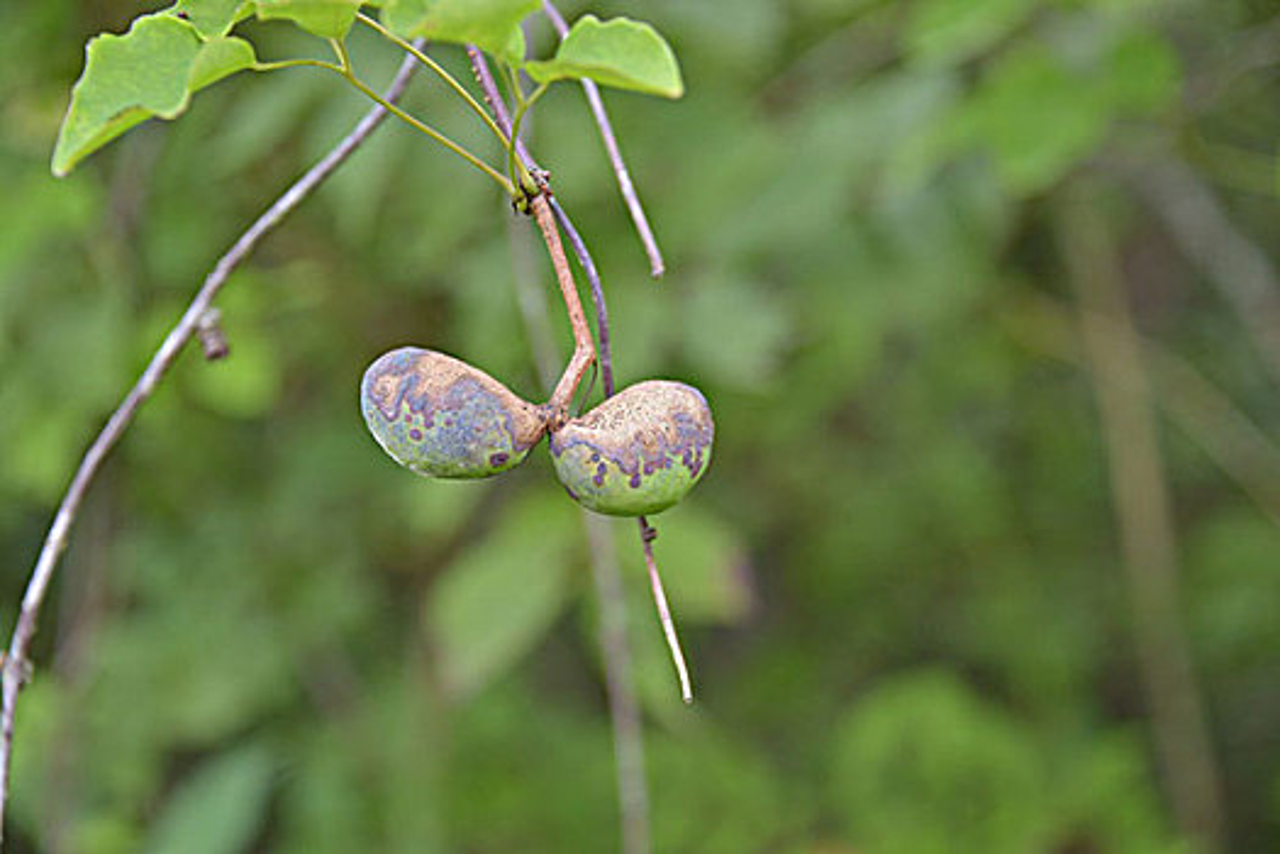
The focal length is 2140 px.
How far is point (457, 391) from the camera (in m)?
0.746
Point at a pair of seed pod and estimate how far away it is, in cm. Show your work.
Location: (508, 428)
Opposite edges: (362, 401), (710, 459)
Span in pixels = sqrt((710 - 362)^2 + (459 - 401)^2) = 353 px
True span: about 12.3 cm
Distance from the camera = focal length * true span / span in pixels = 2140 * 12.3 / 353 = 74.6 cm
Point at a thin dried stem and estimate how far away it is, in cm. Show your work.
Location: (571, 308)
Opposite edges: (544, 193), (566, 418)
Span in pixels = sqrt((566 - 544)^2 + (418 - 193)^2) = 226 px
True span: about 7.7 cm
Distance from the camera = focal length * true span / span in pixels = 2140 * 7.7 / 226 = 72.9 cm
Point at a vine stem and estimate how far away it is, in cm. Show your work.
Location: (605, 357)
Opposite edges: (469, 45), (688, 699)
Span in pixels = sqrt((688 - 469)^2 + (699 - 45)^2) = 690 px
True span: about 25.1 cm
Distance from the camera = focal length * true span / span in pixels = 2140 * 25.1 / 690 = 77.8 cm
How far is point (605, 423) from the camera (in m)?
0.743
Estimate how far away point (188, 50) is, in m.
0.754
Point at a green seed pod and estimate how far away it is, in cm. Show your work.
Location: (447, 416)
Opposite edges: (362, 386), (532, 445)
Span in pixels = sqrt((532 - 362)^2 + (445 - 386)^2) = 180 px
True span: about 6.3 cm
Distance from the camera = focal length * true span / span in pixels = 2140 * 6.3 / 180 = 74.9 cm
